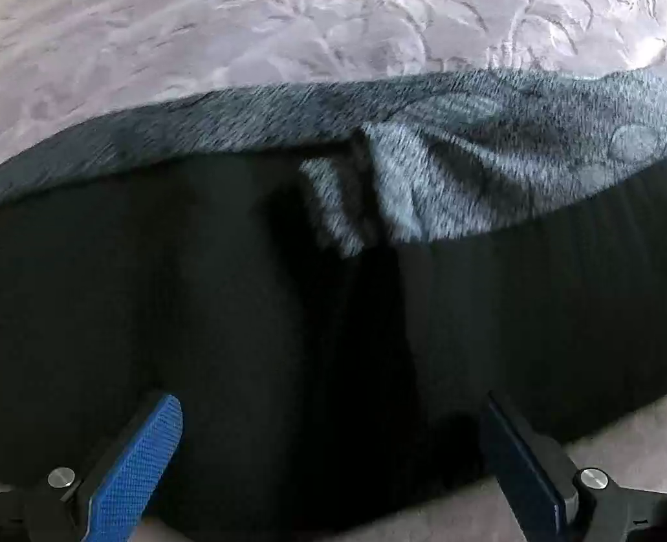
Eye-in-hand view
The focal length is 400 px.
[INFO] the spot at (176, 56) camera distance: 20.6 cm
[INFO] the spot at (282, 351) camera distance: 17.1 cm
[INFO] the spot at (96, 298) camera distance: 17.5 cm
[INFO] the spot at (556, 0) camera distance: 19.5 cm
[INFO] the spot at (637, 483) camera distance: 14.8 cm
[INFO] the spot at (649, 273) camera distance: 15.7 cm
